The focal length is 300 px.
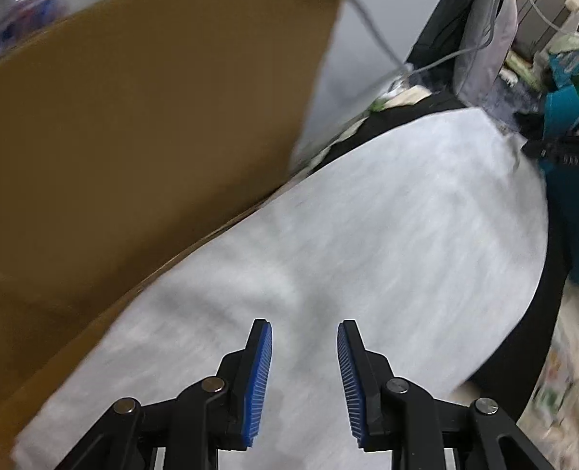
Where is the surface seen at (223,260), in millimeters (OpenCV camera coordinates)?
(-47, 18, 210)

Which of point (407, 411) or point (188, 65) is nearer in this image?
point (407, 411)

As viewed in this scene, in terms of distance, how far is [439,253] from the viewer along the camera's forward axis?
0.208 meters

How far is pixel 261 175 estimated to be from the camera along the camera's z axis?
24.2cm

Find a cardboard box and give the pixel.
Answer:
(111,133)

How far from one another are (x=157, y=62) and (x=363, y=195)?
17.0 centimetres

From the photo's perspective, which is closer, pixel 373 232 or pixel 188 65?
pixel 188 65

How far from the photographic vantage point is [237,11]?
0.099m

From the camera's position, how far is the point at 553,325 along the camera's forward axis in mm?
235

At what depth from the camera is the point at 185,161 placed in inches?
6.25

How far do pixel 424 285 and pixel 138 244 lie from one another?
0.204 metres

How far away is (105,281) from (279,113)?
0.166 m

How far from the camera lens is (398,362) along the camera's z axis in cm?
19.1

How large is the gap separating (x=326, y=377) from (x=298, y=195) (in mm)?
137

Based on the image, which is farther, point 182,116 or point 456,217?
point 456,217

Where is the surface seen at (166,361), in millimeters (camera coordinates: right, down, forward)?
(-89, 89, 186)

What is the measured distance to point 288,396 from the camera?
7.54 inches

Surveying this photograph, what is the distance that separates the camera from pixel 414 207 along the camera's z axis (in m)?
0.215
